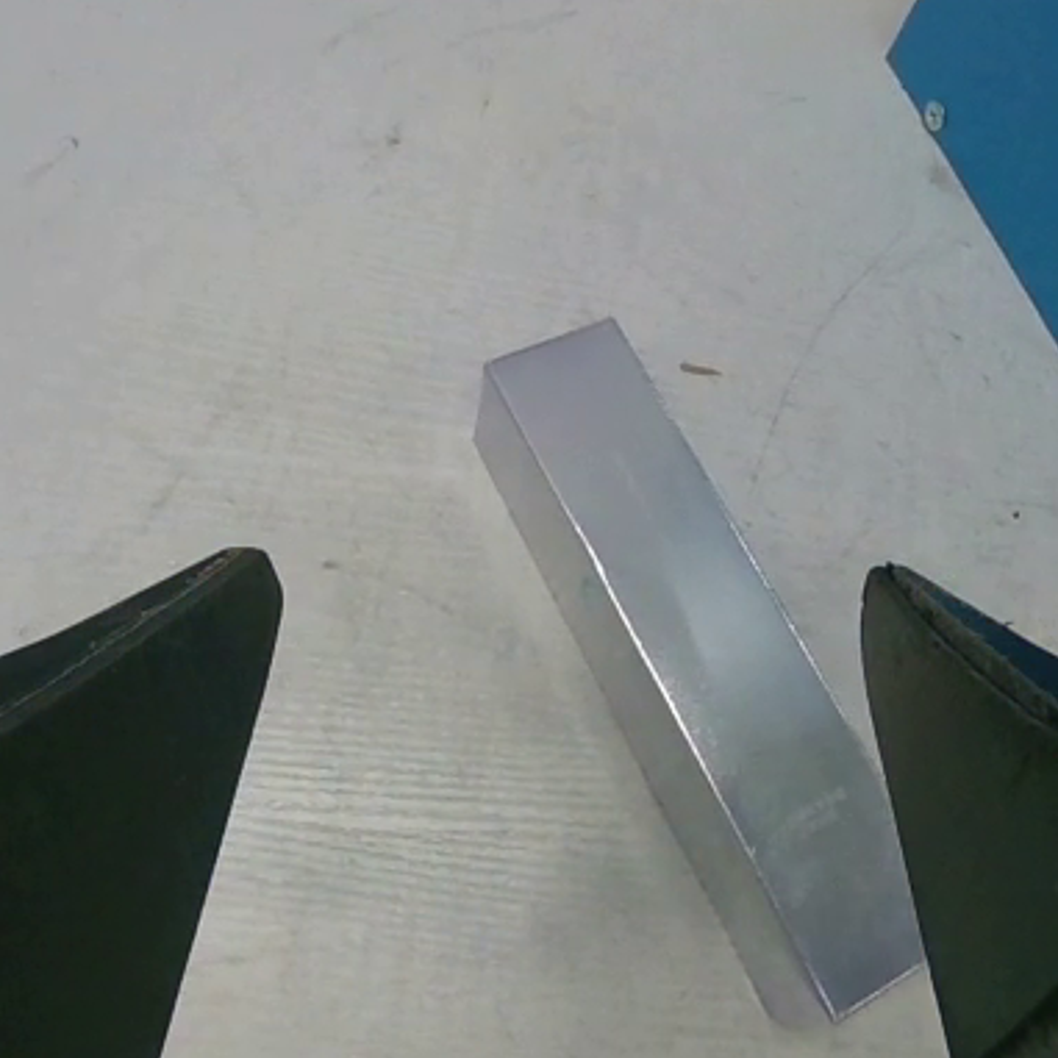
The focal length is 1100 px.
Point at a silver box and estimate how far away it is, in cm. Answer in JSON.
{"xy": [759, 773], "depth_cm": 23.8}
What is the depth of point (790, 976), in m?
0.233
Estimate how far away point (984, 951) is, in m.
0.103
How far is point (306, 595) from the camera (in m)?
0.281
